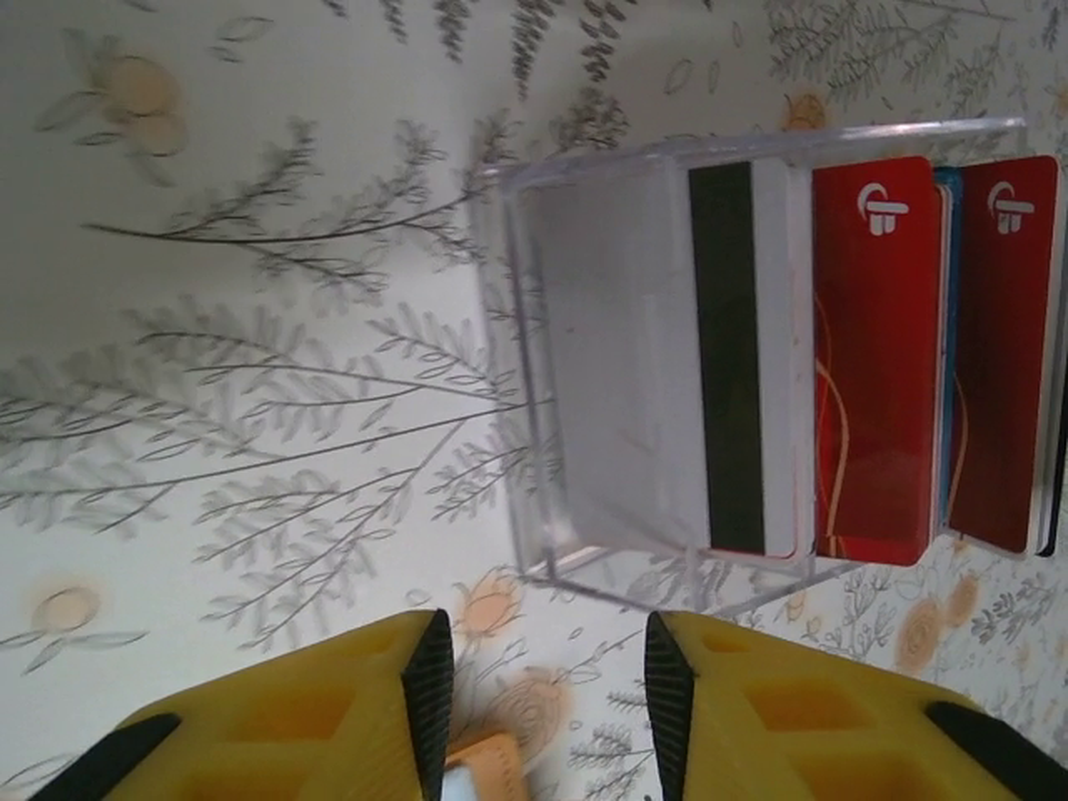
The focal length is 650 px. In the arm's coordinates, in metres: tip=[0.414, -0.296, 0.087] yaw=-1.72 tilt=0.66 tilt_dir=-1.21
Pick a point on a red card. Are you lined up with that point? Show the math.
Red card: at (880, 259)
Spot straight below the gripper: (386, 518)
Gap right in the image ~ 0.087 m
Gap up in the image ~ 0.056 m
Image right, in the arm's axes = (cos(yaw), sin(yaw)) = (cos(-1.72), sin(-1.72)) = (-0.149, -0.989)
Image up, in the arm's axes = (-sin(yaw), cos(yaw)) = (0.989, -0.149)
Move = gap right * image right + gap up * image up = 0.087 * (-0.149, -0.989) + 0.056 * (0.989, -0.149) = (0.042, -0.094) m
Goal = tip + move = (0.414, -0.296) + (0.042, -0.094) = (0.456, -0.390) m
Distance to move = sqrt(0.042**2 + (-0.094)**2) = 0.103 m
Lined up (within 0.02 m)? 0.103 >= 0.02, so no
